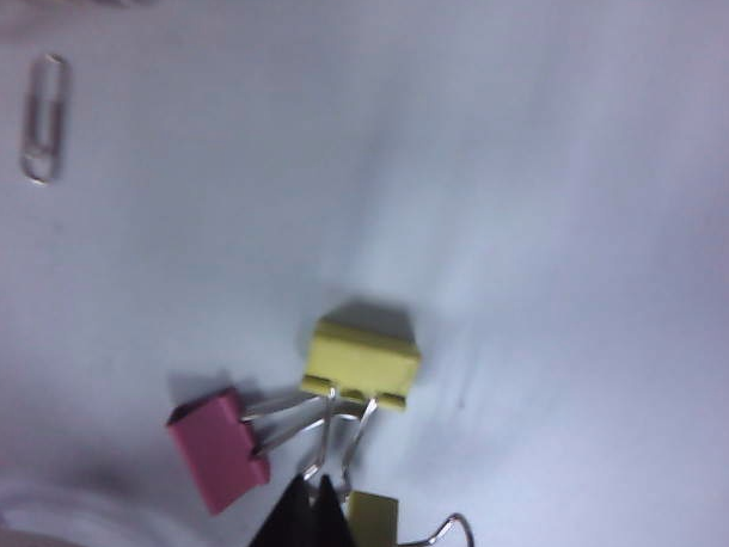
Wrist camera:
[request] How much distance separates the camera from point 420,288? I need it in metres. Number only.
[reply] 0.134
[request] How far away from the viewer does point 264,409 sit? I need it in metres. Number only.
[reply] 0.137
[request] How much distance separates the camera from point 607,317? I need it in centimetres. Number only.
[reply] 13.6
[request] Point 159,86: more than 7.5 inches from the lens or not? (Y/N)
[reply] N
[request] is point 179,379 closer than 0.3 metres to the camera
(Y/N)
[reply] Y
